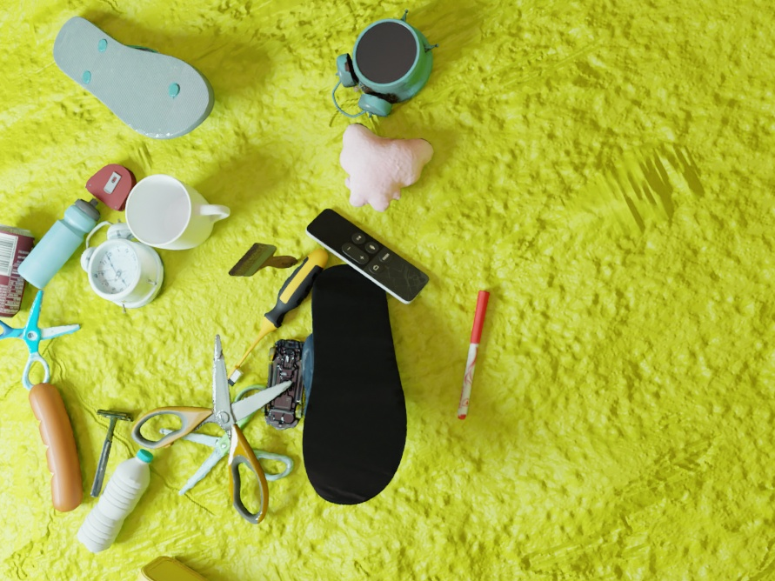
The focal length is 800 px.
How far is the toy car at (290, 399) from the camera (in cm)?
91.6
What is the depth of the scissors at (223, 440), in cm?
94.4
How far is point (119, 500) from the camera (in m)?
0.95
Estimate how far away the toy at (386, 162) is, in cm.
88.1
